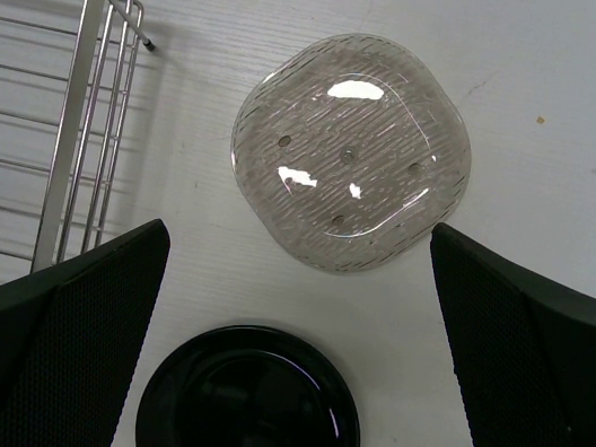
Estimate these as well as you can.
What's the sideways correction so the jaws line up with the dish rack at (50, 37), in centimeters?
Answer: 18.5 centimeters to the left
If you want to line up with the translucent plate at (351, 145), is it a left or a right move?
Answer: right
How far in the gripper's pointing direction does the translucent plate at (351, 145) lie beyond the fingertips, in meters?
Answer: 0.131 meters
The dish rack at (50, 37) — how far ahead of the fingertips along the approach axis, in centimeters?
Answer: 19.3 centimeters
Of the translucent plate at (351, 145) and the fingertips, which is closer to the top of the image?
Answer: the translucent plate at (351, 145)
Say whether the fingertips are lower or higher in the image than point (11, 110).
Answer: lower
